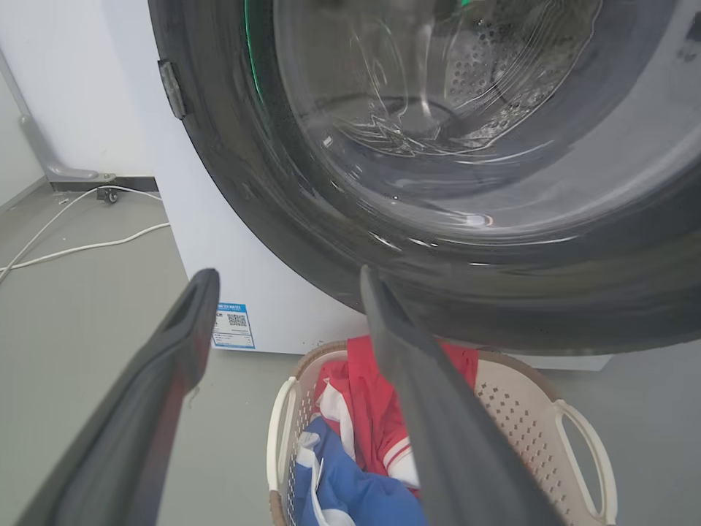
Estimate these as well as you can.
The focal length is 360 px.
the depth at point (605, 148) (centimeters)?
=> 37 cm
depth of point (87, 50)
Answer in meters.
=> 0.77 m
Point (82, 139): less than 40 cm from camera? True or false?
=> False
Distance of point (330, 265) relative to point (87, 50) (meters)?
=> 0.90 m
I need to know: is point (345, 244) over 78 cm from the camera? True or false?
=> False
